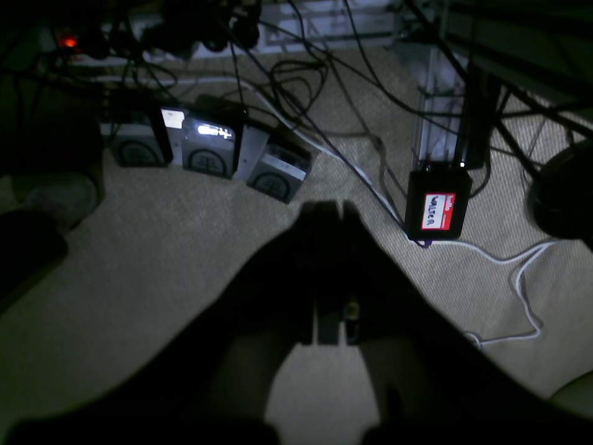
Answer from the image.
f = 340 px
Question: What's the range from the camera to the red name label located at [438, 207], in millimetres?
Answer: 579 mm

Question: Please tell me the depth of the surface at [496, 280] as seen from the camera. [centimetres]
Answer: 75.3 cm

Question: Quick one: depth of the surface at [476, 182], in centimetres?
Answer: 63.5 cm

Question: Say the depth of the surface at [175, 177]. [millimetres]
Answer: 658 mm

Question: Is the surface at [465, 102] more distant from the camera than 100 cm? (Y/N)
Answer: N

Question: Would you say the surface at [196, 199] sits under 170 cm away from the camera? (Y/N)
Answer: Y

